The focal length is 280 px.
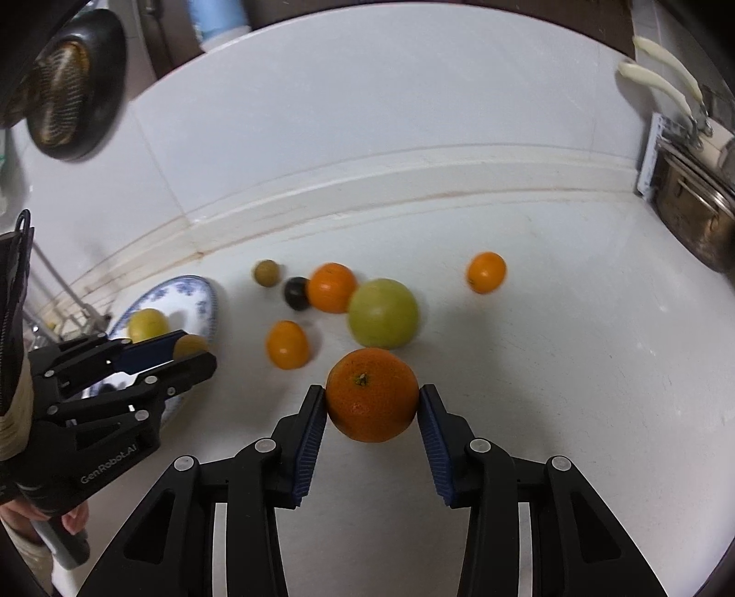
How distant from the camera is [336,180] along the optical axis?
0.974ft

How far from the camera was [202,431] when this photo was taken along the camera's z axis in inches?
6.94

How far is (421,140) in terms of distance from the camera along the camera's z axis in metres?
0.274

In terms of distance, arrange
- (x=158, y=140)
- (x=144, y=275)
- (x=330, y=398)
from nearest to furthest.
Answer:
(x=330, y=398)
(x=158, y=140)
(x=144, y=275)

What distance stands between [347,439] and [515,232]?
0.830 feet

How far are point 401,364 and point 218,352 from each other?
0.184 meters

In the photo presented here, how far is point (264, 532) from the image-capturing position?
0.141 feet

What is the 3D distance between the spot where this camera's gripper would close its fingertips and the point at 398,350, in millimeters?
72

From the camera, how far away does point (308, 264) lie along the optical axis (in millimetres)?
276

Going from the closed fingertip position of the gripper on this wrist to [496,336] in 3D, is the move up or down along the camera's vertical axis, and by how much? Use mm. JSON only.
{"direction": "up", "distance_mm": 21}

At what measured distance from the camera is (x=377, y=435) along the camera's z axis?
0.104 m

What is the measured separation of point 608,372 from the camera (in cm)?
15.3

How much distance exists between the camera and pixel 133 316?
21.1 cm

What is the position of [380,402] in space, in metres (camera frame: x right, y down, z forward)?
(0.003, 0.032, 0.101)

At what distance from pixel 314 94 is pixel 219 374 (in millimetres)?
285

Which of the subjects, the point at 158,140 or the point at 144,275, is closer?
the point at 158,140

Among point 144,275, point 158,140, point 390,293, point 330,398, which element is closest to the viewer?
point 330,398

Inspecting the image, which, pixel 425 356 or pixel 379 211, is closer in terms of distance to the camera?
pixel 425 356

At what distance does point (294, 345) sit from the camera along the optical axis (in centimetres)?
18.6

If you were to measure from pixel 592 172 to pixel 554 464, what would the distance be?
0.434 meters

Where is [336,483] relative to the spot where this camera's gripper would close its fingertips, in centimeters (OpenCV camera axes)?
(-2.2, 6.3, 1.7)

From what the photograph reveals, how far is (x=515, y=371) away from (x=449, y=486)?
0.131m

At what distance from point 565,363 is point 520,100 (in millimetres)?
298

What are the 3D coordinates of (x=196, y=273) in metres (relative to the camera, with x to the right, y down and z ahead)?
(-0.226, -0.055, 0.312)

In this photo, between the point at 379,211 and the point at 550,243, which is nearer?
the point at 550,243

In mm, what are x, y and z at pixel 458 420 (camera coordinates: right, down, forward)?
(29, 35, 87)

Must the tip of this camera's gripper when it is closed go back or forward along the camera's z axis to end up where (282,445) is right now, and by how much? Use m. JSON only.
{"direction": "back", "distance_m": 0.054}
